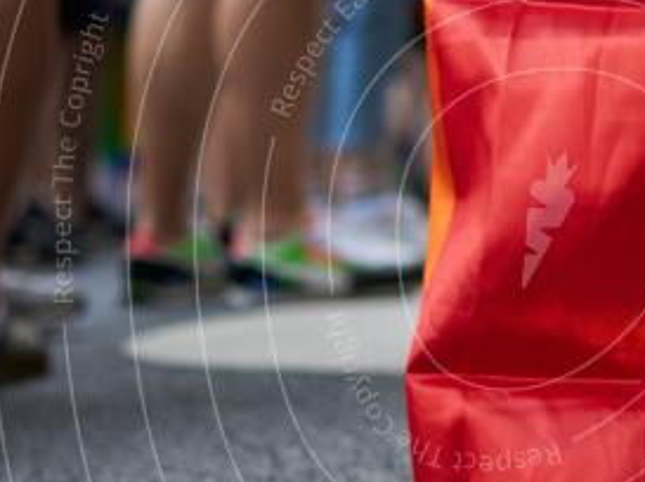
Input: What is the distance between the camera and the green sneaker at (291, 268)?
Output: approximately 3.34 metres
